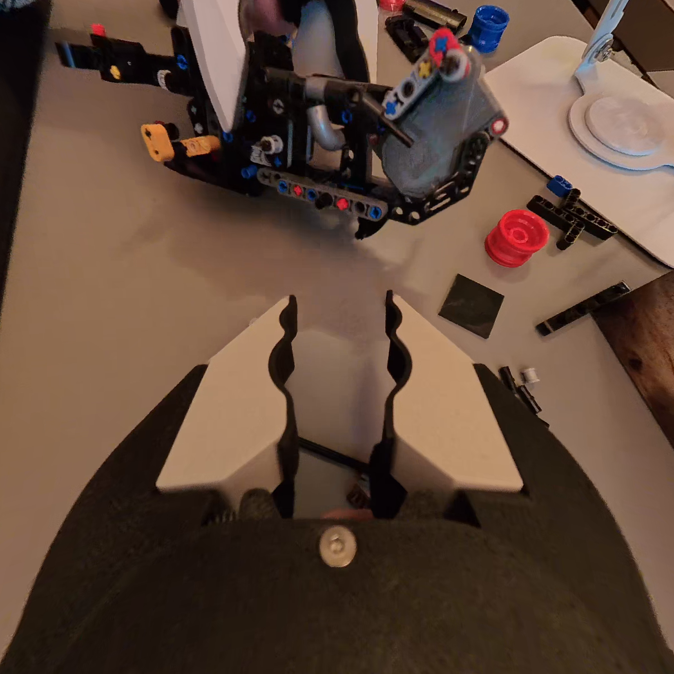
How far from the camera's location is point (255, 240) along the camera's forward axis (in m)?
0.201

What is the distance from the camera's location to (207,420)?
76mm

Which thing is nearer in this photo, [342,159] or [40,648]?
[40,648]

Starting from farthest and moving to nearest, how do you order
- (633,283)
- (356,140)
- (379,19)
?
(379,19), (633,283), (356,140)

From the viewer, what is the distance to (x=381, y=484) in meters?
0.157

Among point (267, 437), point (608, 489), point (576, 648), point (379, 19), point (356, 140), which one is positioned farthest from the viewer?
point (379, 19)

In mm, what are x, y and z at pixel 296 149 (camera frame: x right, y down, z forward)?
(-20, -93, 153)

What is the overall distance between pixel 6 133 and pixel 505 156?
34.6 cm

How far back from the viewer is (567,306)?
0.200 m

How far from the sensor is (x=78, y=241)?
0.192 m

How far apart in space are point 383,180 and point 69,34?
0.310 m

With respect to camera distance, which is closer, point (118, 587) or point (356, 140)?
point (118, 587)

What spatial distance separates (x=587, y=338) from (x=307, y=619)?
22.1cm

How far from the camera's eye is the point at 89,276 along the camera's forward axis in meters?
0.186

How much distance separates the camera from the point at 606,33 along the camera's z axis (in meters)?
0.248

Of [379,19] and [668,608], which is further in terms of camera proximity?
[379,19]

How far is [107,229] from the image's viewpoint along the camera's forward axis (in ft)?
0.645

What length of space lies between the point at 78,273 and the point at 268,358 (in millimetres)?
165

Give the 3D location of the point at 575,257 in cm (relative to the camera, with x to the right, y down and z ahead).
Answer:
(16.4, -5.5, 21.3)

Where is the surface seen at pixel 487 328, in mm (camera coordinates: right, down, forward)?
(91, -6, 189)

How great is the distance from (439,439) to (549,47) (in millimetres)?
405

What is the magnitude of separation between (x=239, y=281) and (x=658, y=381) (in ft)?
0.795

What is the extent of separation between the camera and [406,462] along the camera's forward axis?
7.1cm
